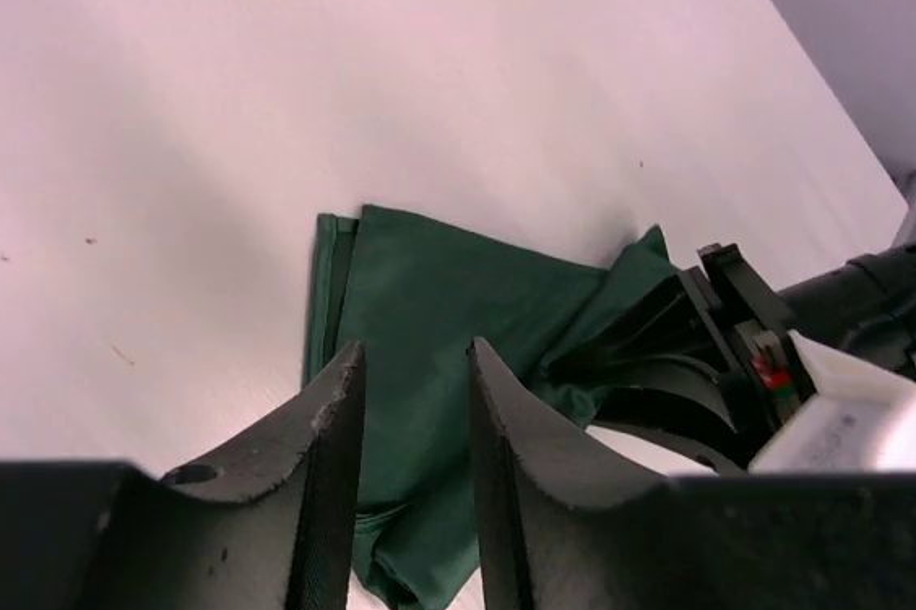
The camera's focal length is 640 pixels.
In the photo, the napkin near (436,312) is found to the right of the gripper.
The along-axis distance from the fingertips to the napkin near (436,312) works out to 10 cm.
